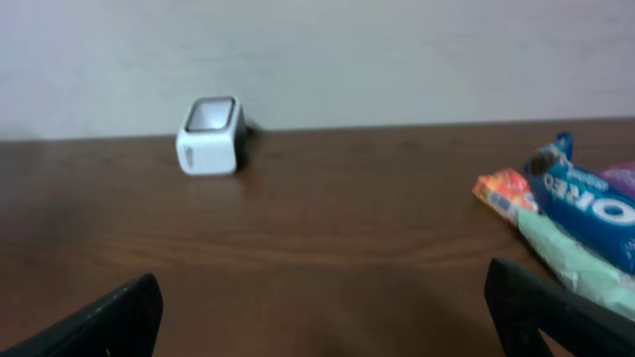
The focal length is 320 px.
Operator: hey which is further back, the surface at column 364, row 220 or the surface at column 121, row 132
Robot: the surface at column 121, row 132
Operator: Range to the surface at column 158, row 65? Give it in m.
Robot: 0.566 m
Operator: Report the depth value at the surface at column 390, row 26. Give it in m.
Robot: 0.514 m
Operator: depth from camera for the surface at column 519, row 24
Give it in m.
Robot: 0.504 m
Operator: Which sits closer to the camera, the surface at column 143, row 268 or the surface at column 506, row 156, in this frame?
Robot: the surface at column 143, row 268
Operator: Can you measure the surface at column 390, row 26 to the surface at column 143, row 268? Give it in m.
Robot: 0.487 m
